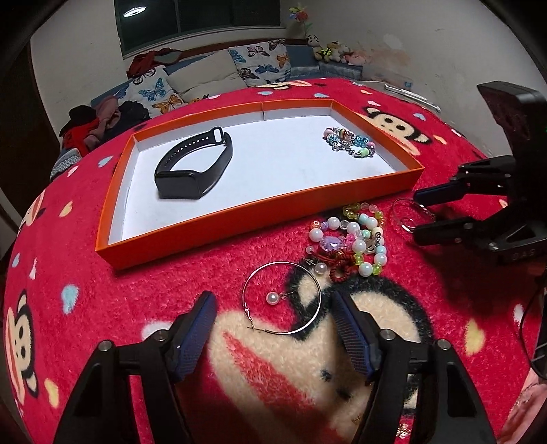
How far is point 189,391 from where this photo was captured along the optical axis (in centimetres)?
9.1

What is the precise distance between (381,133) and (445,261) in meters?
0.169

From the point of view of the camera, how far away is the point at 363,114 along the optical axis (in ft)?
0.993

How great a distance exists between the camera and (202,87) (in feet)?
4.097

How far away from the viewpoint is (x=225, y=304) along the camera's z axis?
12.4 centimetres

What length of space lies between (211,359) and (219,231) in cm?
8.4

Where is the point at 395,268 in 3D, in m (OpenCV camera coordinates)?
(0.089, 0.023, 0.136)

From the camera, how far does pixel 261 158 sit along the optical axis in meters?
0.209

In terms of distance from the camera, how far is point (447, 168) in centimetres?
22.5

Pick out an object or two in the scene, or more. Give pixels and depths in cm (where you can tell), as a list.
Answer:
- red monkey-print cloth (102,307): 11.7 cm
- black wristband (194,164): 20.6 cm
- colourful charm bracelet (350,145)
- pearl (272,298): 12.3 cm
- orange tray (246,224): 14.6 cm

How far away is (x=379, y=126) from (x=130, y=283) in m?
0.395

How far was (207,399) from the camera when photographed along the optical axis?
0.292 feet

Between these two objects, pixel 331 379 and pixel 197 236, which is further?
pixel 197 236

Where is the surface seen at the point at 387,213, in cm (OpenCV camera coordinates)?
(10.4, -2.2, 17.1)

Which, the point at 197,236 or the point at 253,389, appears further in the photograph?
the point at 197,236

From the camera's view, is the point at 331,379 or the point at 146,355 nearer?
the point at 146,355

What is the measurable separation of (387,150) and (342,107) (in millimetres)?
107

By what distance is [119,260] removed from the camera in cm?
12.4
